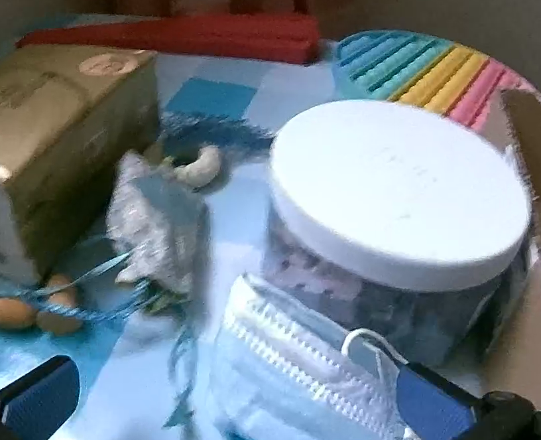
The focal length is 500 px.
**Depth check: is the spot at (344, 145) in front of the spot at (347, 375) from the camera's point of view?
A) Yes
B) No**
B) No

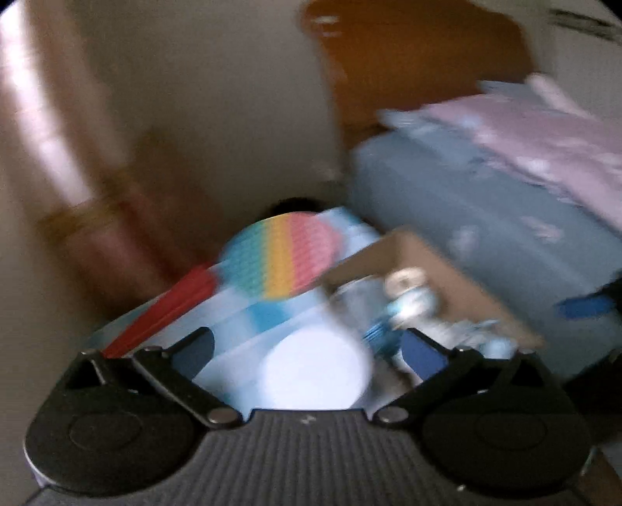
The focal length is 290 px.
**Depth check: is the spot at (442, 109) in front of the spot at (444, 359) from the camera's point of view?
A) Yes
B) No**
B) No

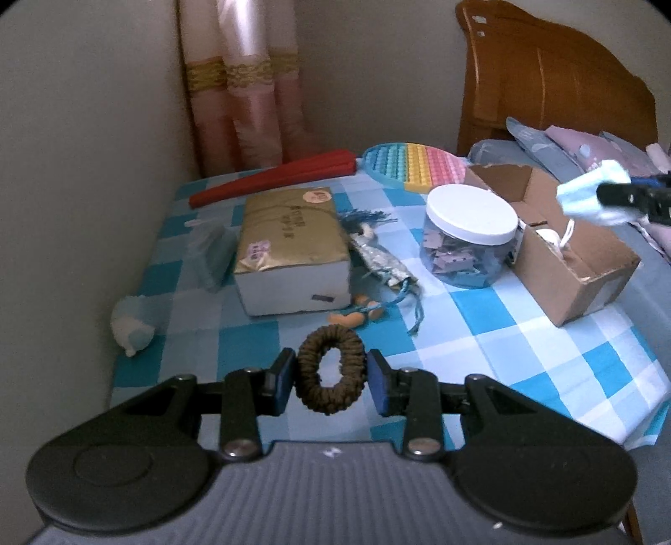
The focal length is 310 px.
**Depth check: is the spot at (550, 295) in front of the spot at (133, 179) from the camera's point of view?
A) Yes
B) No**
A) Yes

